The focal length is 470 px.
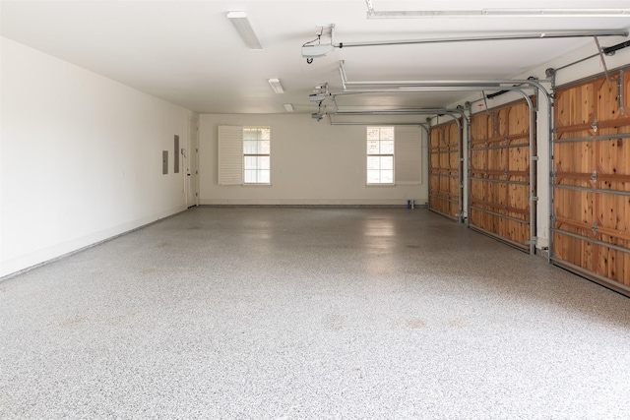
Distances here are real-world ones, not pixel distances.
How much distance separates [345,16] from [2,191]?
406 cm

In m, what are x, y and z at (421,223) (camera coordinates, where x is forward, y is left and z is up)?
(9.81, -2.22, -0.29)

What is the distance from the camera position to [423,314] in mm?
3857

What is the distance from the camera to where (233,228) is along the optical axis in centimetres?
909

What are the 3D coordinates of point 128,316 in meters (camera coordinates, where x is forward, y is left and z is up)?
(3.82, 1.51, -0.86)

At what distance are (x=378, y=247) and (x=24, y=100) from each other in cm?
493

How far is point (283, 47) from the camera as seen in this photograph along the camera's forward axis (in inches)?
223

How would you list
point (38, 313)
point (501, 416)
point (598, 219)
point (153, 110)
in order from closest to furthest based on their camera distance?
point (501, 416), point (38, 313), point (598, 219), point (153, 110)

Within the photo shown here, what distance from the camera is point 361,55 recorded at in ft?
19.7

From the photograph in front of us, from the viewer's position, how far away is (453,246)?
23.2 ft

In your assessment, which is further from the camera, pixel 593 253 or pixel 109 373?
pixel 593 253

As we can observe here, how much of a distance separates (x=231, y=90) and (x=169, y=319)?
6227 mm

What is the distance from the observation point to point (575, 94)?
540 cm

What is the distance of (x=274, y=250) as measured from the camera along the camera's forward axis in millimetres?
6801

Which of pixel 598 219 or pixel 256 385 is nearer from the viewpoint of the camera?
pixel 256 385

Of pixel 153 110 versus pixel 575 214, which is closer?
pixel 575 214

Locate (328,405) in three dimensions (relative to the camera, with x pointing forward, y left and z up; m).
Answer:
(2.34, -0.07, -0.97)

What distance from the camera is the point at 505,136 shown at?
7348 mm

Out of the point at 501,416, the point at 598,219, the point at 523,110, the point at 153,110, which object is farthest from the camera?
the point at 153,110

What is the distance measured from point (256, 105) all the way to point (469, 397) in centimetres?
979

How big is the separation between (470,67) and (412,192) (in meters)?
6.71

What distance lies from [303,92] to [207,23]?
15.6ft

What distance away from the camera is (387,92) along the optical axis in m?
8.79
